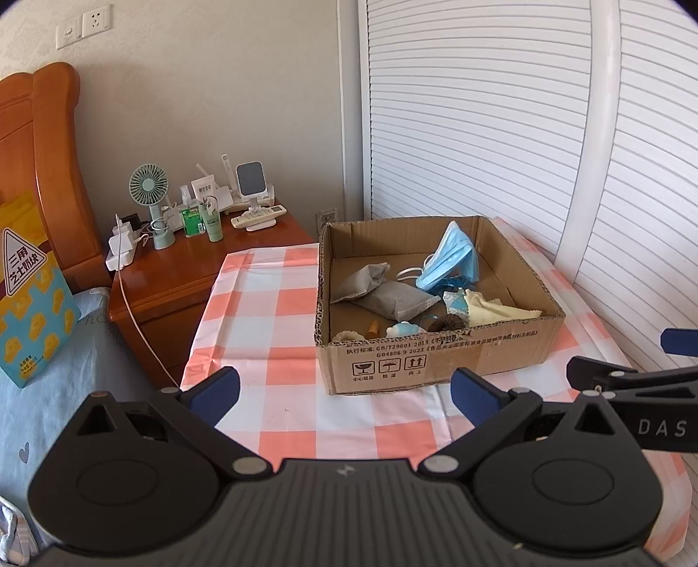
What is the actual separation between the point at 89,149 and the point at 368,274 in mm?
872

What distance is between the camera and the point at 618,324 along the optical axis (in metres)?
0.402

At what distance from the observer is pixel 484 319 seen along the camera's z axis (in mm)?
328

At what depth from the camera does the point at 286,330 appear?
1.321 ft

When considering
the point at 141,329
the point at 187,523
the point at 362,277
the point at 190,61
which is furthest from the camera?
the point at 190,61

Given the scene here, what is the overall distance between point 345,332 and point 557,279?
0.366m

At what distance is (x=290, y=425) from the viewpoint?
0.979 feet

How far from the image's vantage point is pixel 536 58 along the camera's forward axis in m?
0.389

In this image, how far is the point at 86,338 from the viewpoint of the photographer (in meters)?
0.503

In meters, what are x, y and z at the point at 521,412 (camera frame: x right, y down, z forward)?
(0.049, 0.033, 0.077)

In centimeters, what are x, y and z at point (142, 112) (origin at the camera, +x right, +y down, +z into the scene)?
(-56.6, -50.1, 67.0)

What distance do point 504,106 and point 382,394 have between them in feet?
1.880

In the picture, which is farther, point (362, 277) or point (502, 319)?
point (362, 277)

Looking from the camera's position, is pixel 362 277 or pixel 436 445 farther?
pixel 362 277

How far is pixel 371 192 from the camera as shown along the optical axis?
1084 mm

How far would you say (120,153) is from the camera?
695 millimetres

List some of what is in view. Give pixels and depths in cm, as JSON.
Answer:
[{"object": "wooden nightstand", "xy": [183, 279], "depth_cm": 60.3}, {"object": "open cardboard box", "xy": [436, 353], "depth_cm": 29.1}, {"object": "blue face mask", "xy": [452, 257], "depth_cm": 38.3}, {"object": "yellow cloth", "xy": [493, 310], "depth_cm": 33.8}, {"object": "pink-and-white checked table", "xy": [271, 305], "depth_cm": 44.1}, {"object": "small fan", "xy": [148, 188], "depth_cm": 64.4}]

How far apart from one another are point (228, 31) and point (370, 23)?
1.365ft
